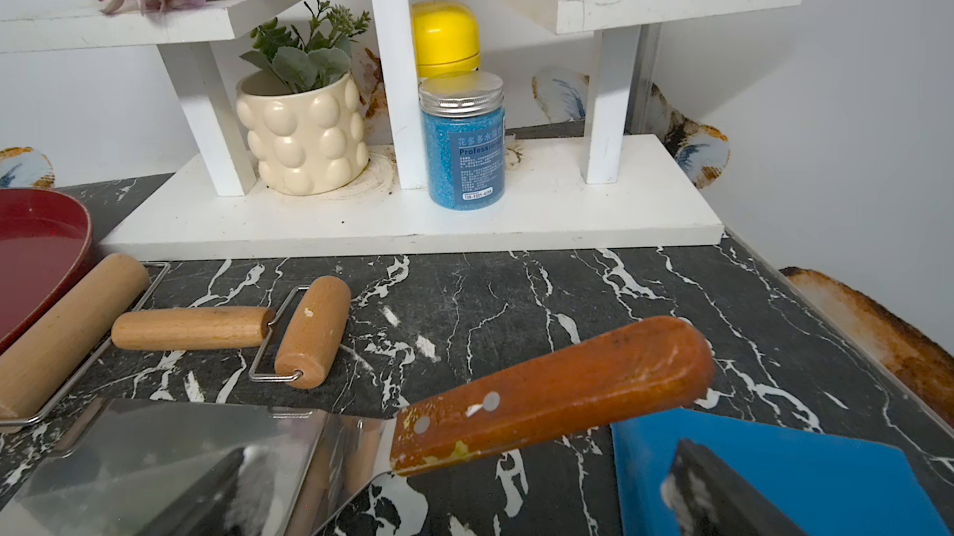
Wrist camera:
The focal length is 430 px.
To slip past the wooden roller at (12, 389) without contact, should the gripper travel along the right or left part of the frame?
Right.
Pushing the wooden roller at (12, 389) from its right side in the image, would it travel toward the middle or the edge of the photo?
The edge.
